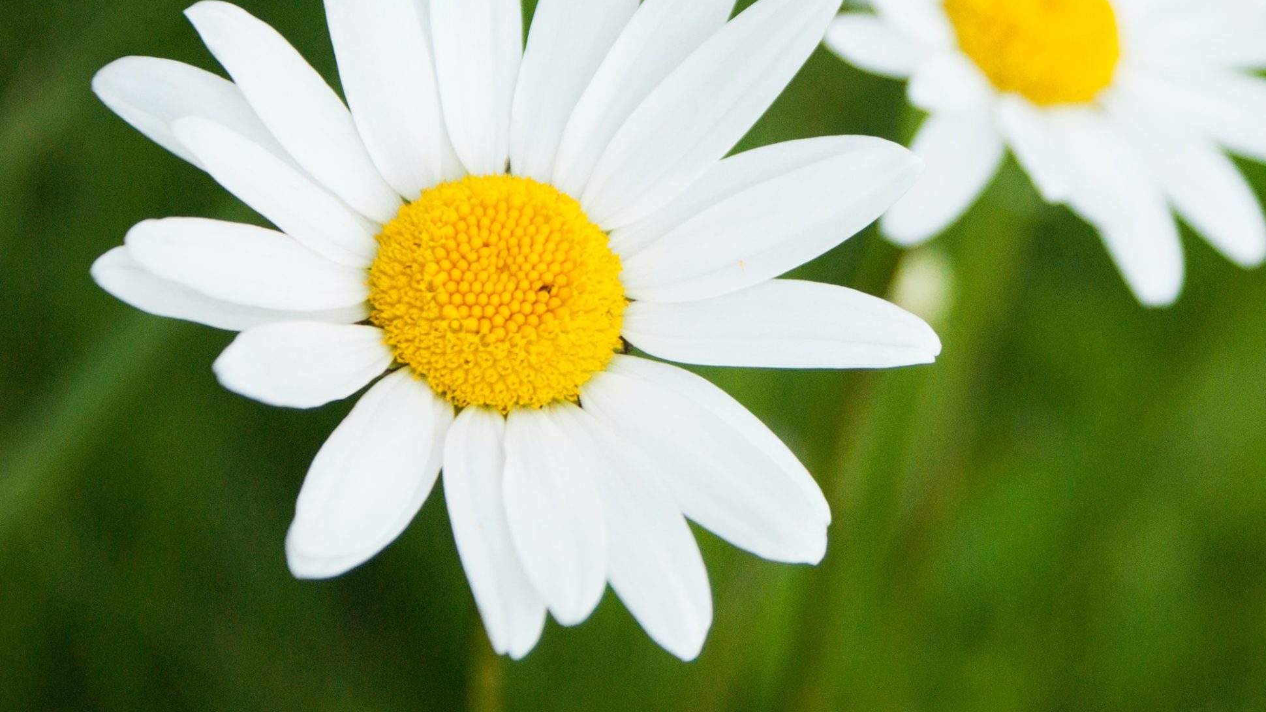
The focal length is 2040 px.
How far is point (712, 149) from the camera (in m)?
0.124
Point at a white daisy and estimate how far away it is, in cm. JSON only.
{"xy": [522, 247], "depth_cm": 12.0}
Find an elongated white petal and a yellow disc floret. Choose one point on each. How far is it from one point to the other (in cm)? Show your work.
Elongated white petal: at (476, 6), depth ≈ 12.4 cm
Yellow disc floret: at (496, 292), depth ≈ 11.7 cm
Offset across the image ≈ 1.7 cm
Depth offset = 12.4 − 11.7 = 0.7 cm
Distance = √(offset across the image² + depth offset²) = √(1.7² + 0.7²) = 1.8 cm
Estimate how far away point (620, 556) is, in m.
0.114
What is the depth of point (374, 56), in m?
0.121
